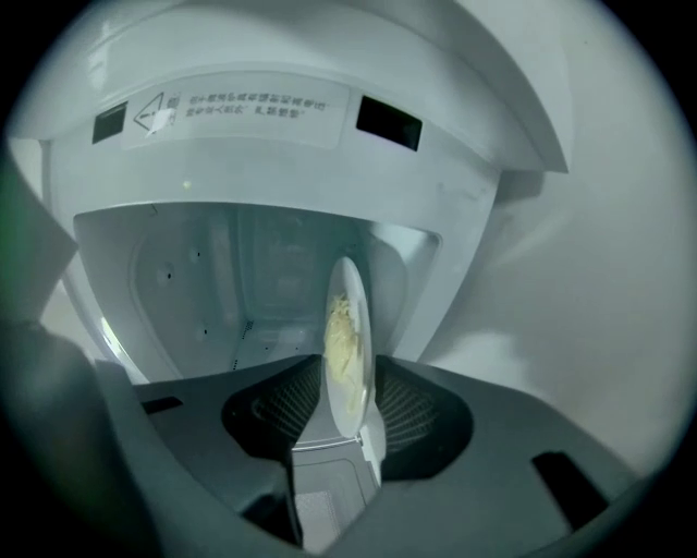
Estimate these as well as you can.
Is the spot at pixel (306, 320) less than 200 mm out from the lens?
nope
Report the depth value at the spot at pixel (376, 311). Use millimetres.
The depth is 117 mm.
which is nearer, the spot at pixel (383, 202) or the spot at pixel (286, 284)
The spot at pixel (383, 202), by the look of it.
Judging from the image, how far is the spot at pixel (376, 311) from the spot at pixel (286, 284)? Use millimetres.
Around 263 mm, point to point.
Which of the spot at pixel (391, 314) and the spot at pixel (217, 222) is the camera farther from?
The spot at pixel (217, 222), by depth.
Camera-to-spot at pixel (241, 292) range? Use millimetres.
Looks like 314 mm.
